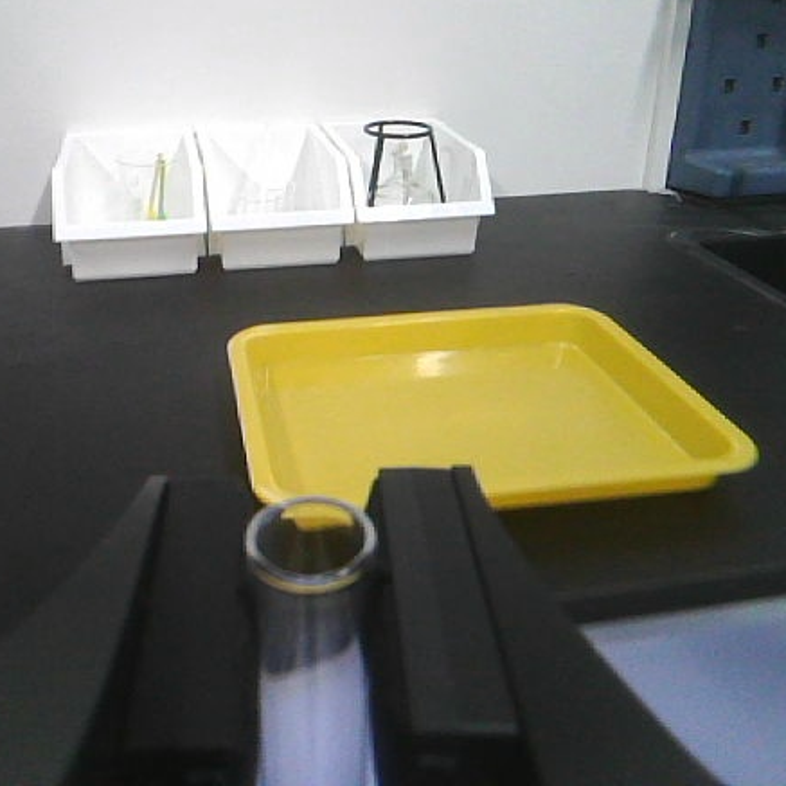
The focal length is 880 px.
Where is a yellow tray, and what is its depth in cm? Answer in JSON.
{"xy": [544, 398], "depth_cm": 72.5}
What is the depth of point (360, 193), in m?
0.983
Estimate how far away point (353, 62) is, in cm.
114.1
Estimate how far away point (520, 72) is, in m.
1.186
